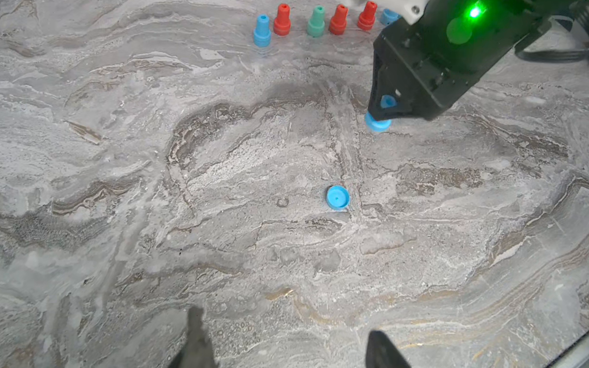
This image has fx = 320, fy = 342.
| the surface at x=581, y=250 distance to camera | 39.2 centimeters |
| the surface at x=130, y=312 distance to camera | 29.9 centimeters |
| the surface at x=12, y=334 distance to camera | 27.9 centimeters |
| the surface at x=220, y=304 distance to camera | 31.3 centimeters |
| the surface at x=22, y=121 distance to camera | 36.6 centimeters |
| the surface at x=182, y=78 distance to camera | 42.6 centimeters |
